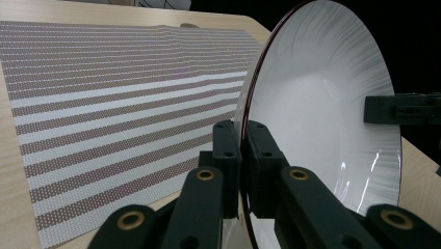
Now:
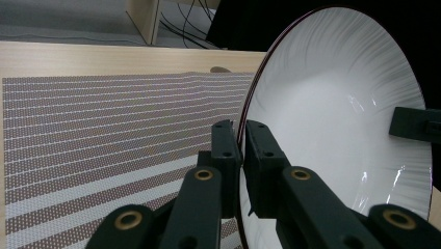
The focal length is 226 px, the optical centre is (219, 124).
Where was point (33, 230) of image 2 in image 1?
[34, 115]
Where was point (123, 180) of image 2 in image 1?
[103, 92]
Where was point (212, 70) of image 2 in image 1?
[182, 25]
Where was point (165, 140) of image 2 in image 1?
[138, 70]
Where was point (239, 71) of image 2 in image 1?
[207, 27]
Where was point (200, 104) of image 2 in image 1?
[169, 48]
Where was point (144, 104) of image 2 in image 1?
[119, 45]
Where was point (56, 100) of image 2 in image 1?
[42, 38]
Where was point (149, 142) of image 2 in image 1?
[124, 70]
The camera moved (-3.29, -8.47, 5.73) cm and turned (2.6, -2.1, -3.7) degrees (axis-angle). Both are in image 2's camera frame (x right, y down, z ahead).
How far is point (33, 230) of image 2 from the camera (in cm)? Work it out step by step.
Same point in image 1: (34, 115)
Lens distortion: small
Without the rotation = (34, 115) rotated by (-2.6, 2.1, 3.7) degrees = (48, 114)
Disparity in y = 114 - 230 = -116 px
Pixels from centre = 114 - 124 = -10 px
Depth = (focal length * move down - pixels from centre * move ahead) / disparity = (226 * (-8.47) - (-10) * 5.73) / (-116) = (-1914.22 - (-57.3)) / (-116) = -1856.92 / (-116) = 16.0 cm
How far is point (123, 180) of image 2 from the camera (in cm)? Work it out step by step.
Same point in image 1: (103, 92)
Lens distortion: small
Without the rotation = (103, 92) rotated by (-2.6, 2.1, 3.7) degrees = (116, 96)
Disparity in y = 96 - 180 = -84 px
Pixels from centre = 96 - 124 = -28 px
Depth = (focal length * move down - pixels from centre * move ahead) / disparity = (226 * (-8.47) - (-28) * 5.73) / (-84) = (-1914.22 - (-160.44)) / (-84) = -1753.78 / (-84) = 20.9 cm
